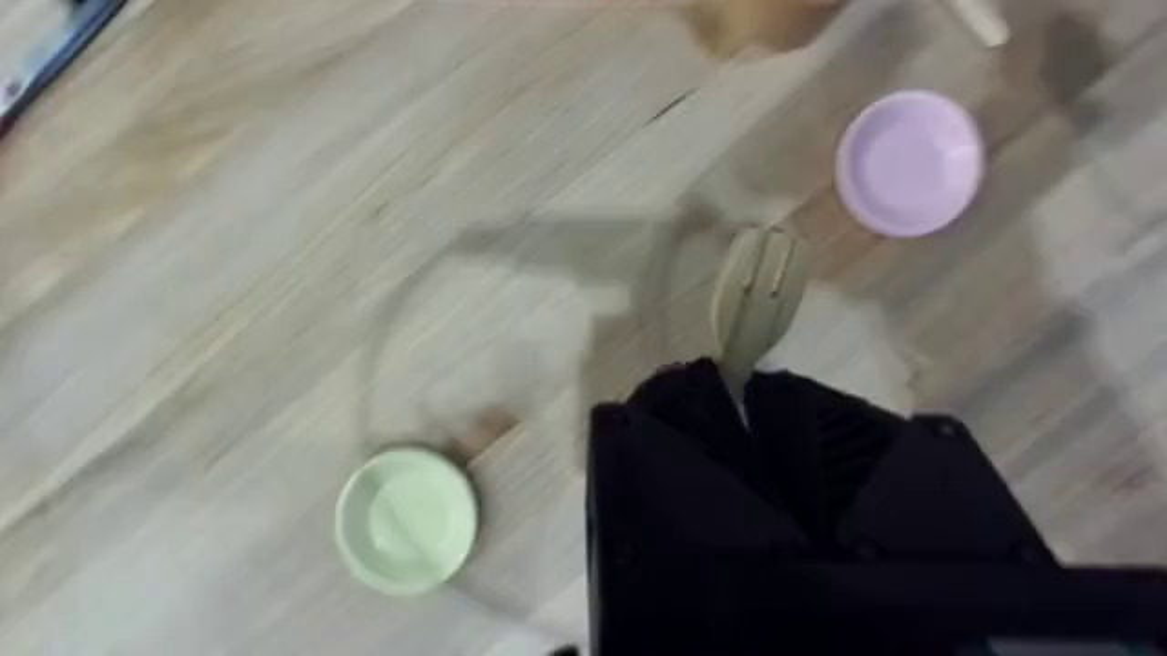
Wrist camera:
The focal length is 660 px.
object width the pink plate	82 mm
depth of the pink plate	374 mm
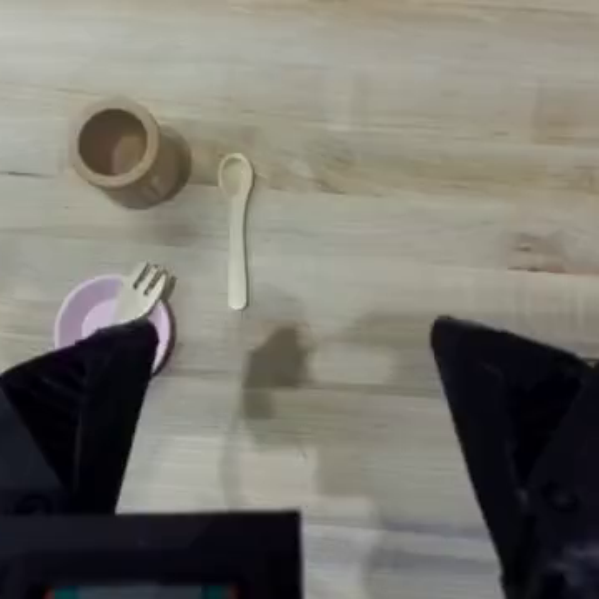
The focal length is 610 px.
depth of the brown wooden cup	426 mm
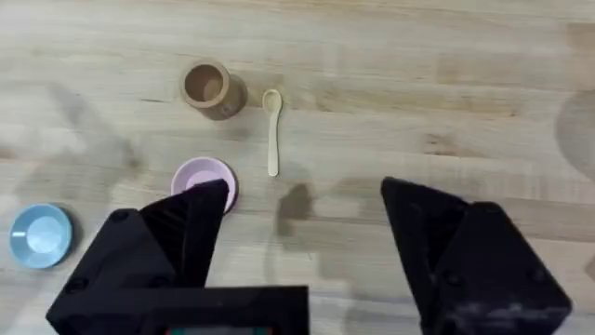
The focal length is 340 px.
depth of the brown wooden cup	387 mm
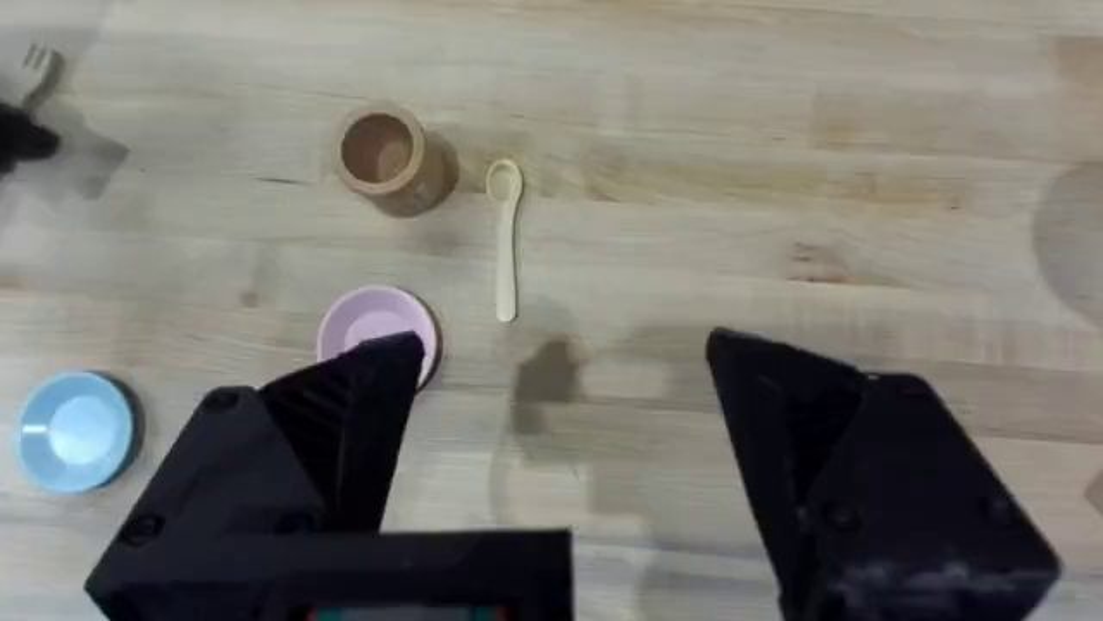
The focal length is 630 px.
depth of the pink plate at column 376, row 311	422 mm
